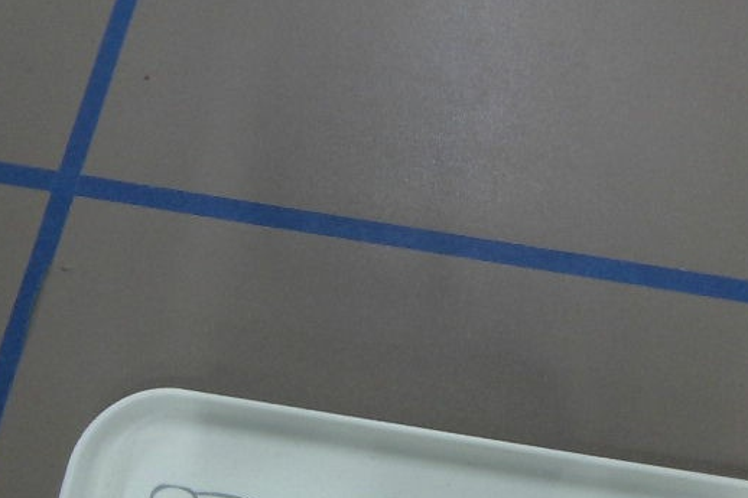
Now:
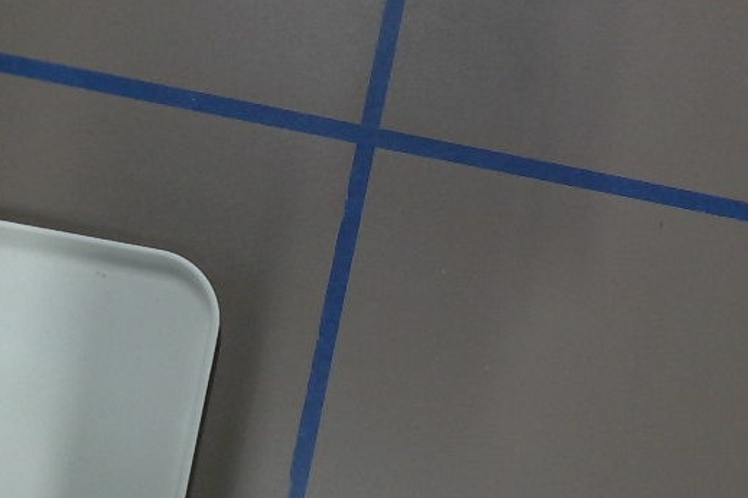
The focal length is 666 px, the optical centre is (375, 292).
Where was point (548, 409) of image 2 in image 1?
out of view
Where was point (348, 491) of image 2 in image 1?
out of view
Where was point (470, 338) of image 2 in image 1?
out of view
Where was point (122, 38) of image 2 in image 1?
[684, 226]
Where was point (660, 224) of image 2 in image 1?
out of view
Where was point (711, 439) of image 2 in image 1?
out of view
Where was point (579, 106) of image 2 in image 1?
out of view
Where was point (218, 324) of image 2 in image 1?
out of view
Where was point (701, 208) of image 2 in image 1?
out of view
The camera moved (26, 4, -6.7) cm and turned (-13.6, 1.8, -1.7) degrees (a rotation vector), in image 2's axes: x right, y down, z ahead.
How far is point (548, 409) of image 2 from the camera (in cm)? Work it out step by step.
Match in image 1: out of view, so can't triangulate
Estimated depth ≈ 35.6 cm
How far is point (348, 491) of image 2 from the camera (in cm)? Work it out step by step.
Match in image 1: out of view, so can't triangulate
Estimated depth ≈ 35.0 cm
